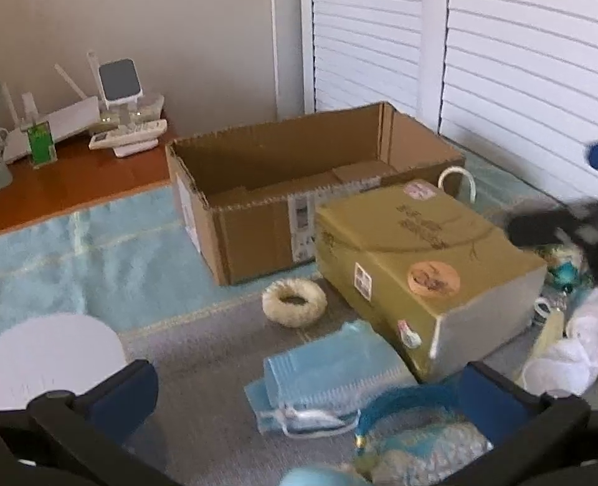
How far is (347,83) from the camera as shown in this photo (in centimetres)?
87.6

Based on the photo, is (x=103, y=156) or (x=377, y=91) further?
(x=377, y=91)

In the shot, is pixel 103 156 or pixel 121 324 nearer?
pixel 121 324

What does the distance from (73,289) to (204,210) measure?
146 millimetres

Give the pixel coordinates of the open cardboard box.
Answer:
(314, 185)

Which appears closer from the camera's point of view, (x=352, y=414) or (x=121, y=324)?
(x=352, y=414)

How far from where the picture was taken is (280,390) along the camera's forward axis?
0.744 ft

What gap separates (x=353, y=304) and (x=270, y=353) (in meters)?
0.065

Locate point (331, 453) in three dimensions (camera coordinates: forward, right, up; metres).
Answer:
(0.230, 0.017, -0.112)

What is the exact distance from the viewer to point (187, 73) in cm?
94.7

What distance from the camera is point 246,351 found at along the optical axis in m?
0.292

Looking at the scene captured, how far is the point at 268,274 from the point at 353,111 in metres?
0.203

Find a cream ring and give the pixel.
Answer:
(293,300)

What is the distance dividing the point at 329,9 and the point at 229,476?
87.1 cm

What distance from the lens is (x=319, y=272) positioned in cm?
35.7

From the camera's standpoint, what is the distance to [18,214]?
0.579 metres

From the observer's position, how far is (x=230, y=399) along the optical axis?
263mm

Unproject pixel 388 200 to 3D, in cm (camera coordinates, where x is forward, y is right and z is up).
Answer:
(32.0, 6.2, 3.0)

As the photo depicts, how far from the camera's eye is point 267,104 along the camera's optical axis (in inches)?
42.14

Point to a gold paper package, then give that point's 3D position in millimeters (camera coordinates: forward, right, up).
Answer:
(425, 272), at (253, 71, -16)

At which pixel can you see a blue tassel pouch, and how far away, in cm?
(413, 433), 20.9 cm
